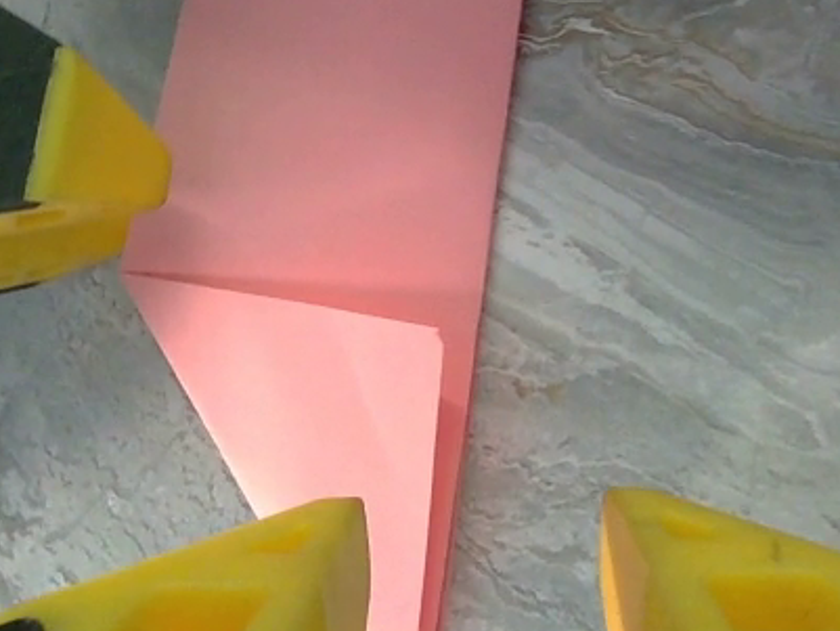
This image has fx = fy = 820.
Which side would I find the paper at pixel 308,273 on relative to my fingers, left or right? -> My answer: left.
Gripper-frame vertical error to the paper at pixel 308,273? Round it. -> It's 3 centimeters down.
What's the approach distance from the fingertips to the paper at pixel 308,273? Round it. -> That'd be 11 centimeters.
